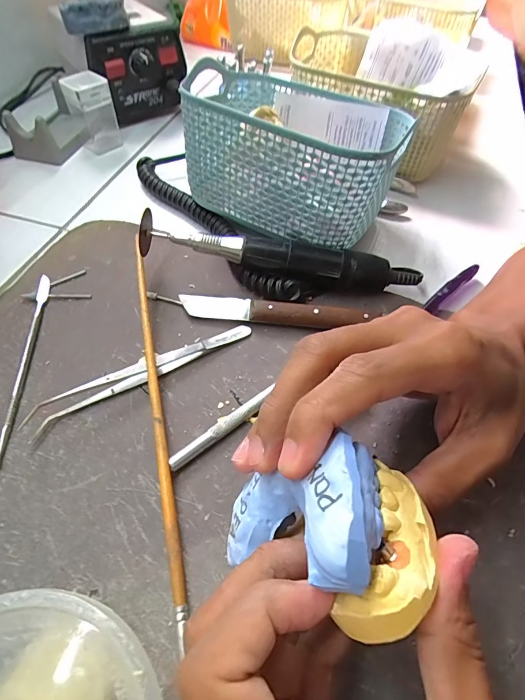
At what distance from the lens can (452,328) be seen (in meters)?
0.15

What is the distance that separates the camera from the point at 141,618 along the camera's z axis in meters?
0.18

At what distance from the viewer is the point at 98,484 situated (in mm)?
211

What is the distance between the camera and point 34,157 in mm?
389

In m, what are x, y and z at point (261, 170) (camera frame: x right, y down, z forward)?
(-0.001, -0.125, 0.273)

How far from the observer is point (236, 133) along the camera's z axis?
0.26m

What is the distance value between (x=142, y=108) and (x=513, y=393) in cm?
46.1

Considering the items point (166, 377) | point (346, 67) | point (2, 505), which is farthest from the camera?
point (346, 67)

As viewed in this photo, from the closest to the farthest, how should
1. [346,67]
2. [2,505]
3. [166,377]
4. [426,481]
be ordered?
[426,481], [2,505], [166,377], [346,67]

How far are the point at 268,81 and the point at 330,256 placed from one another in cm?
18.6

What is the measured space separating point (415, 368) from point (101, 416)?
0.18m

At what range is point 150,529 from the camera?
19.9 centimetres

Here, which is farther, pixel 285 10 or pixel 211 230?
pixel 285 10

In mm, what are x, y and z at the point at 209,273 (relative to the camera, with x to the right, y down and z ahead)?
(-41, -60, 307)

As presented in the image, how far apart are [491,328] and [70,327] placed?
26.4cm

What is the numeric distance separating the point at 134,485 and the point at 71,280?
17.0cm

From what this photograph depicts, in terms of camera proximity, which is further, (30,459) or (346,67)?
(346,67)

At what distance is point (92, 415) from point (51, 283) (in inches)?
4.74

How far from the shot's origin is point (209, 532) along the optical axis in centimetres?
19.9

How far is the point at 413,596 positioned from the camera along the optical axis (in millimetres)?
109

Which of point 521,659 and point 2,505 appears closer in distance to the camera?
point 521,659

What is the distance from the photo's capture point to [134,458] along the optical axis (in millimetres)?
221

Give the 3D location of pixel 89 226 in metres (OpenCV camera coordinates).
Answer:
(-0.147, -0.105, 0.334)
